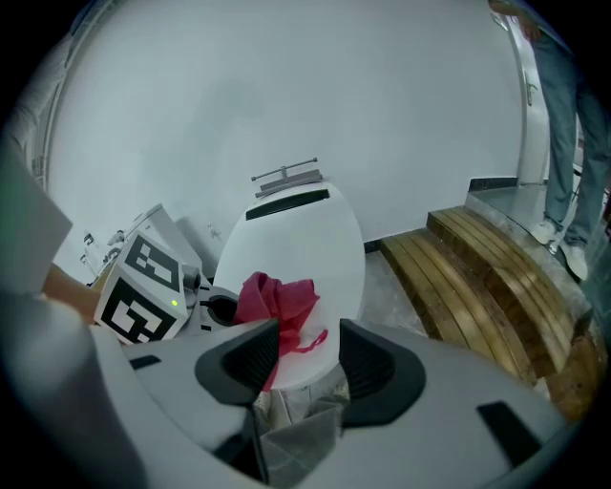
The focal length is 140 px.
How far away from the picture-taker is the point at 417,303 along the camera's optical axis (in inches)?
21.36

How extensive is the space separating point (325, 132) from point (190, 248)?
957 mm

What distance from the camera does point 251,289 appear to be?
181 millimetres

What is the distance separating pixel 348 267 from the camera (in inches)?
10.66

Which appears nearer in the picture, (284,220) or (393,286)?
(284,220)

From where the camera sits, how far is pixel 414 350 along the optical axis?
5.2cm

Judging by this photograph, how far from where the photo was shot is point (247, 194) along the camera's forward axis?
0.684m

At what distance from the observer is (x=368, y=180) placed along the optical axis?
2.168 feet

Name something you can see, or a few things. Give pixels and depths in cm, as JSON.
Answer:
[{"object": "lid", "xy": [297, 238], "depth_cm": 36.8}, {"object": "cloth", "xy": [277, 301], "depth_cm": 18.9}]

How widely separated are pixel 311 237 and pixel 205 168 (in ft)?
2.231

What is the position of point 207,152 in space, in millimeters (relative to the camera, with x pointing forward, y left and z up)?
(541, 481, 460)

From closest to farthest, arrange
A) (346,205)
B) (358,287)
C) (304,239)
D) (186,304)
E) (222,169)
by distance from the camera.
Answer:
(186,304), (358,287), (304,239), (346,205), (222,169)

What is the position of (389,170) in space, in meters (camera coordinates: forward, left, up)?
(0.627, -0.423, 0.393)

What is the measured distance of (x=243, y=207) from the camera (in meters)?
0.723

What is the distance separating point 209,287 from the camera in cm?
18.0

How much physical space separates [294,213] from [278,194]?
0.545 ft

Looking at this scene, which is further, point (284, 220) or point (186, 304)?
point (284, 220)

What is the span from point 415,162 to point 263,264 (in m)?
0.877
